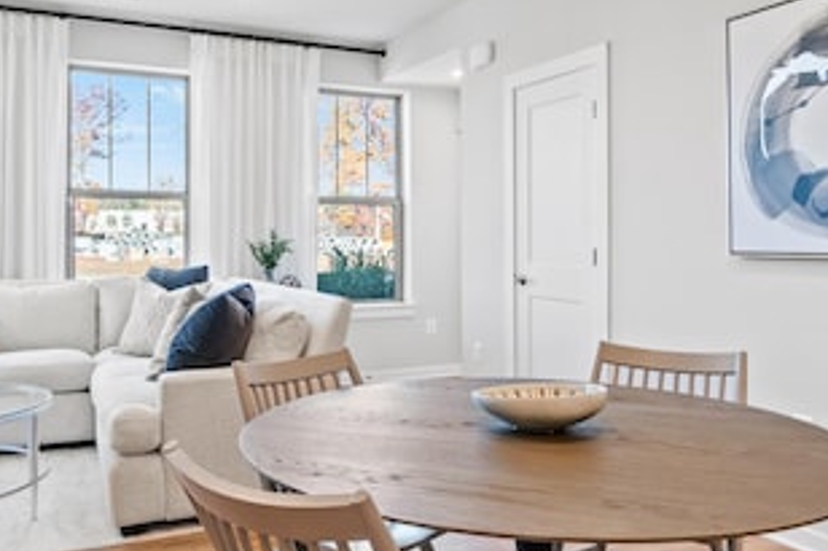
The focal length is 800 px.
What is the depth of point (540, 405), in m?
1.547
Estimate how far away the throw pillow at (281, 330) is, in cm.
337.5
